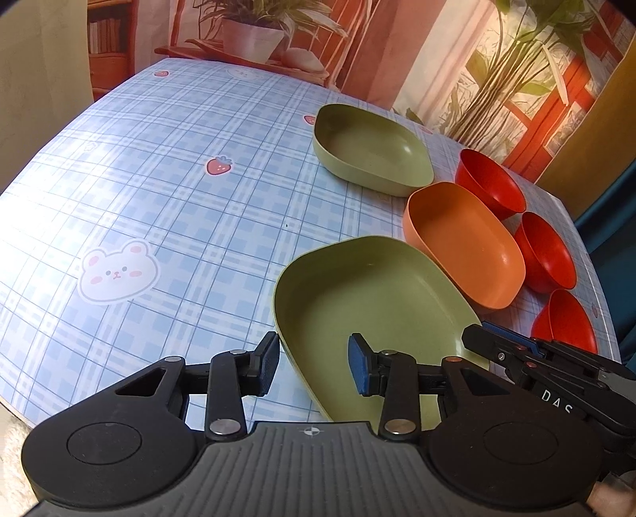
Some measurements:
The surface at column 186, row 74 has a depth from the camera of 0.355 m.
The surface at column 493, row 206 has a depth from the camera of 0.289 m.
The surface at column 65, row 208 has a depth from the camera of 0.191 m.
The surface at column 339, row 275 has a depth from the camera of 0.204 m.
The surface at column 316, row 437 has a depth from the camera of 0.055 m.
